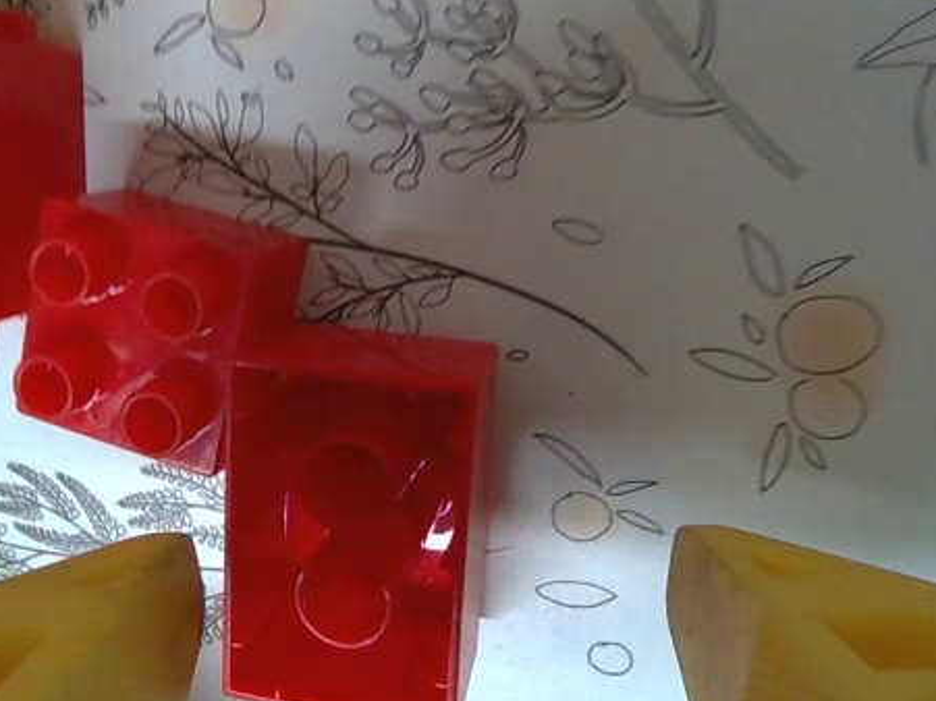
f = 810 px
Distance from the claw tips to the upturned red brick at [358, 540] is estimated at 1.4 cm.
